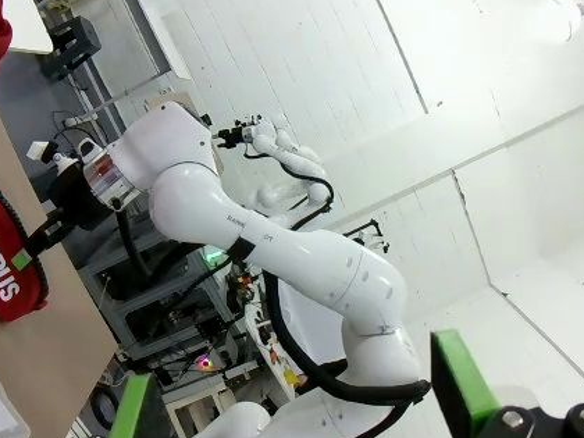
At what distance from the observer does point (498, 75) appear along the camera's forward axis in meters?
3.95

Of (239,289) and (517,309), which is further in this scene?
(517,309)

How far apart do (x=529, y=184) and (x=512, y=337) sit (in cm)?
138.8

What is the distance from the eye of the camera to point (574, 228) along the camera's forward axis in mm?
4321

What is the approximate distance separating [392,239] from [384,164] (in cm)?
68.4

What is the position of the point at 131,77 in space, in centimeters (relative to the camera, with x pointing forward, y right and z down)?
(418.2, -141.1, -125.8)

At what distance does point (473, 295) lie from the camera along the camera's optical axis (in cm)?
457.3

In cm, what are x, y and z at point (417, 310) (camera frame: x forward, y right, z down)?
(462.6, 119.6, 86.6)

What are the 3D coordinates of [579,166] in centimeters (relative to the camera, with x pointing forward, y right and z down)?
(414.2, 266.4, -48.8)

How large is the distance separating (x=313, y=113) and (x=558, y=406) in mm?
2951

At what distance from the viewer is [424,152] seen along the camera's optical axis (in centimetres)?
419.4

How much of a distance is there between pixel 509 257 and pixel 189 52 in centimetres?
342.1

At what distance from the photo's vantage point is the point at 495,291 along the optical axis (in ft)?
14.63

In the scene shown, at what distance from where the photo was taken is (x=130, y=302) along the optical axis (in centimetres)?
272.0

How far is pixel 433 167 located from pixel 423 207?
0.37 metres

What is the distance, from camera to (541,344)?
3.52 meters

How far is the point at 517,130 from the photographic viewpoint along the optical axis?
13.373 feet

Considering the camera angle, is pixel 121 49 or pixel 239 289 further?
pixel 121 49

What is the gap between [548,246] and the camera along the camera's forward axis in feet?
14.39

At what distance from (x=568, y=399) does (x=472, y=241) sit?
1821mm
